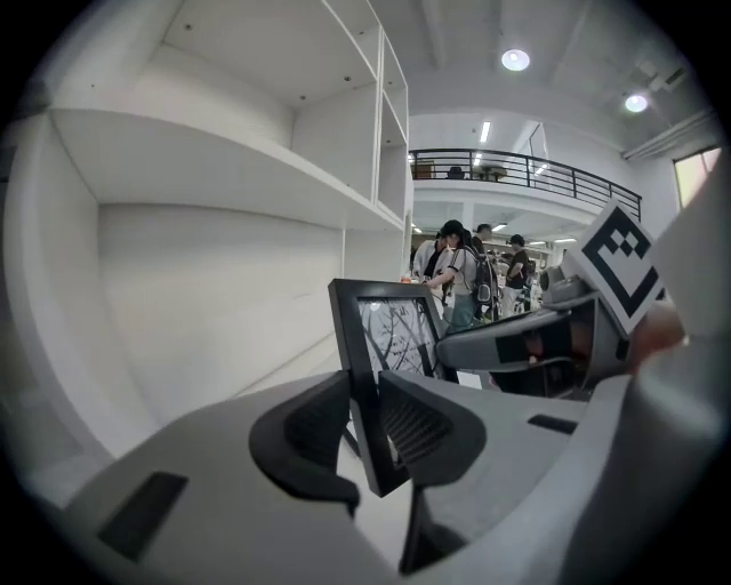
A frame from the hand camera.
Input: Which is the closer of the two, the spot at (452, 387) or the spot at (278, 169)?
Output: the spot at (452, 387)
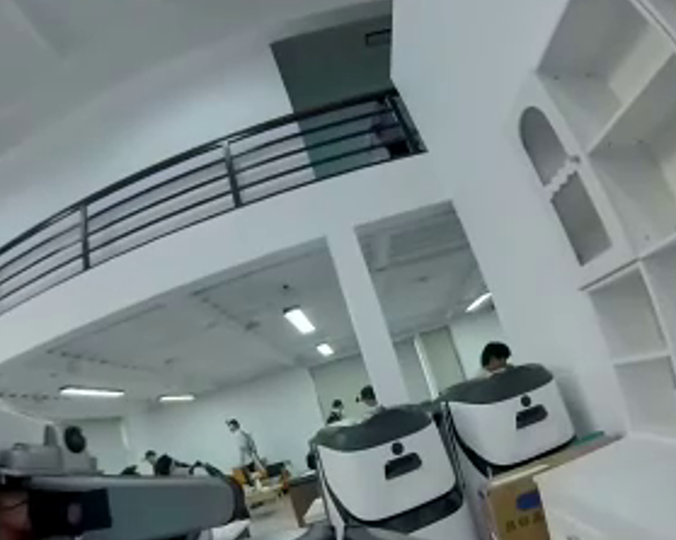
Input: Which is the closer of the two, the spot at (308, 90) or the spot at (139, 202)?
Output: the spot at (139, 202)
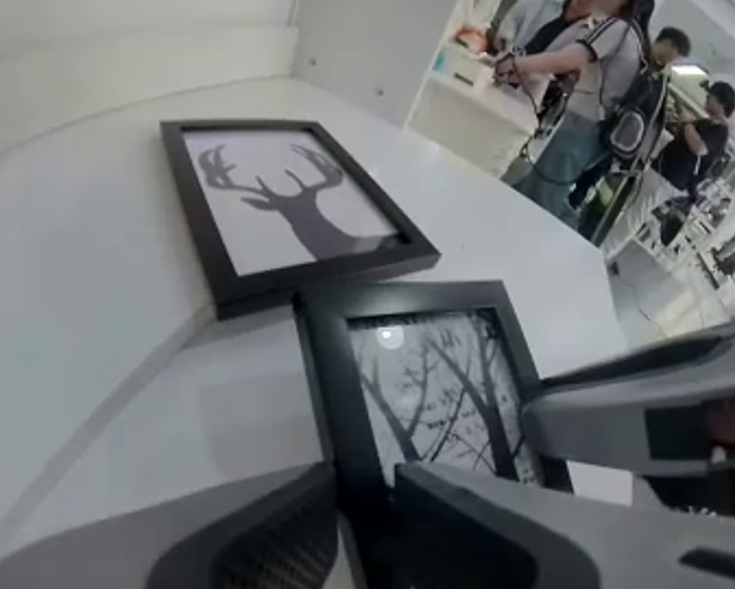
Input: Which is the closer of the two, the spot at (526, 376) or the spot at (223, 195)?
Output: the spot at (526, 376)
